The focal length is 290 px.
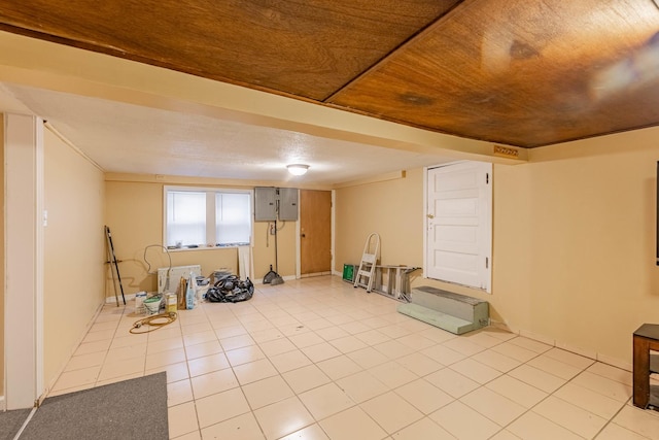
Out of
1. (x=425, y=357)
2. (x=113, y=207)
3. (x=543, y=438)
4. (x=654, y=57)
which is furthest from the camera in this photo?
(x=113, y=207)

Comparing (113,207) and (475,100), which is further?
(113,207)

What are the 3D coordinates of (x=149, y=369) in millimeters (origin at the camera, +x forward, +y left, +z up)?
(2734, 1705, -1417)

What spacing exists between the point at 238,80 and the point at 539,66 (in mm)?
1543

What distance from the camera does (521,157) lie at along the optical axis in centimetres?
328

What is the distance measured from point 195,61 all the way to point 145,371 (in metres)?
2.77

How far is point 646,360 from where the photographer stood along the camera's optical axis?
211 cm

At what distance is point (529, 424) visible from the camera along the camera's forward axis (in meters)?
1.99

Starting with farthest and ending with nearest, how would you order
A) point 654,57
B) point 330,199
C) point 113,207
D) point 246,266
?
point 330,199, point 246,266, point 113,207, point 654,57

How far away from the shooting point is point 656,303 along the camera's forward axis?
249 centimetres

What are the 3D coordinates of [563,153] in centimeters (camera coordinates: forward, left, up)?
(305, -248, 71)

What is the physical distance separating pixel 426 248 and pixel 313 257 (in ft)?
10.1

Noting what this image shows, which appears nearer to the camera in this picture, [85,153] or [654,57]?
[654,57]

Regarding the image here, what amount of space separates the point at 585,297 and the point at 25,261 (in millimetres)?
4910

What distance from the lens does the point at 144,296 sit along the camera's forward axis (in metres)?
4.36

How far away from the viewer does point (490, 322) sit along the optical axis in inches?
147

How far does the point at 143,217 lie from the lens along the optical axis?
202 inches

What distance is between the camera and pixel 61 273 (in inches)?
105

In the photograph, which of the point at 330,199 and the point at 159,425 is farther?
the point at 330,199

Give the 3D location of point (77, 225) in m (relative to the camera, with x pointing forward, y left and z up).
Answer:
(3.18, 2.78, -0.06)

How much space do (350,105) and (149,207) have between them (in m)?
4.71

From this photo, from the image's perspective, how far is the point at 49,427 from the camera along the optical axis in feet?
6.46

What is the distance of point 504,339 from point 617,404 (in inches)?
46.2
